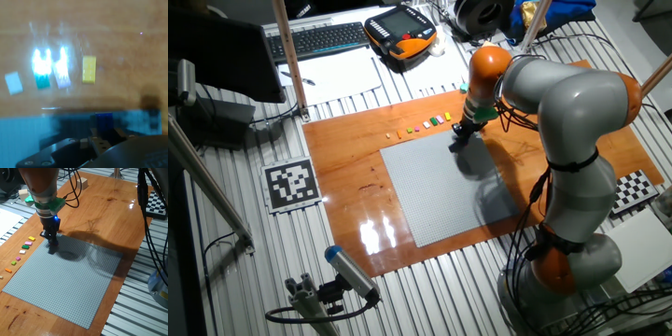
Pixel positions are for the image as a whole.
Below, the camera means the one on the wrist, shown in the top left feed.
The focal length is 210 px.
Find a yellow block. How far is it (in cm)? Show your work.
Location: (89, 70)
Opposite edges: (88, 83), (89, 55)
Span in the image = sqrt((89 - 88)^2 + (83 - 55)^2) = 28 px
Physical span ≈ 3.5 cm
Distance from the camera = focal length * physical span / span in the image = 210 * 3.5 / 28 = 26.2 cm
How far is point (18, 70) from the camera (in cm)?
26.7
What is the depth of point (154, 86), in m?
0.275
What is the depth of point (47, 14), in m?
0.269
